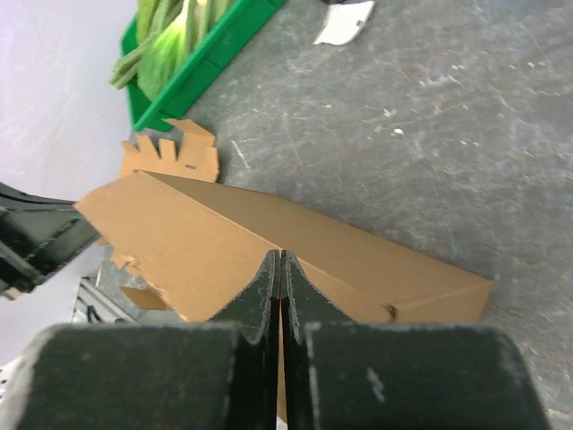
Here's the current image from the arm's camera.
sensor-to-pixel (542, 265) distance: 26.1 centimeters
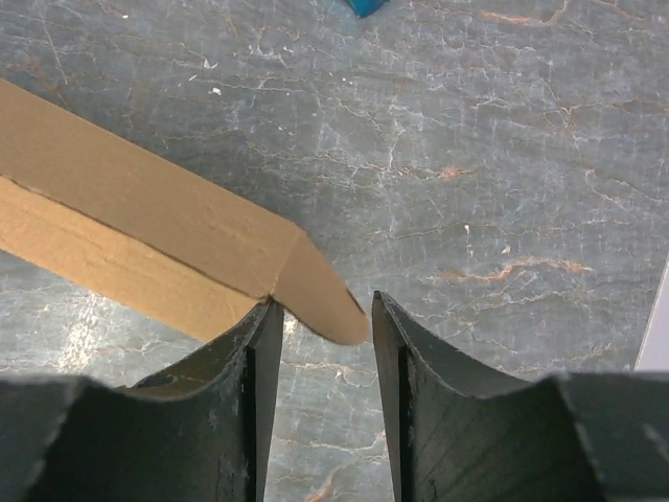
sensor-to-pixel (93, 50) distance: 34.5 centimeters
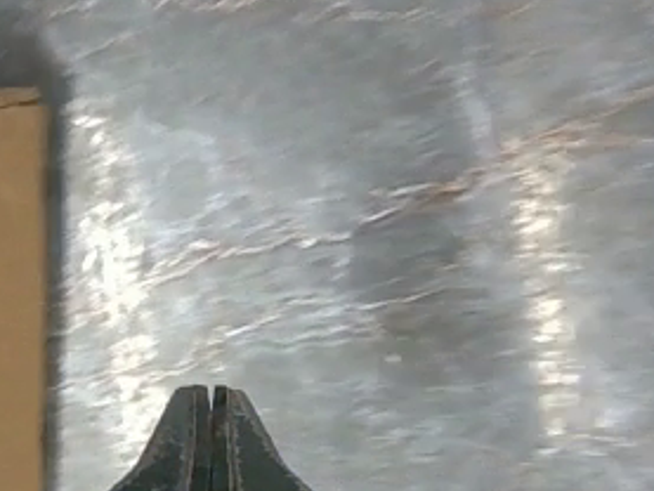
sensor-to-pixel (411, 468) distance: 20.2 centimeters
